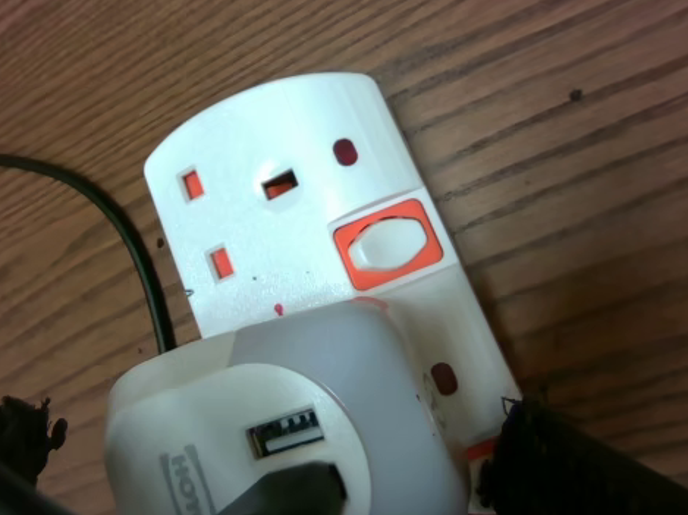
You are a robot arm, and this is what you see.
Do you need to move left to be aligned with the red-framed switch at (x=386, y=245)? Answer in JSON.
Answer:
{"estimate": false}
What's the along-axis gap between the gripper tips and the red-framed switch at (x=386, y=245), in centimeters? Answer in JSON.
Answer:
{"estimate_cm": 2.6}
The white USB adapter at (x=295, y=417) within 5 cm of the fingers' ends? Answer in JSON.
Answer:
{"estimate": true}
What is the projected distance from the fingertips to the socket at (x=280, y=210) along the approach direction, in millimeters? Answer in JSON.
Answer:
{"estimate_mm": 36}
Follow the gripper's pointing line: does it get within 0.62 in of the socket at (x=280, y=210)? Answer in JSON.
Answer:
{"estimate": false}
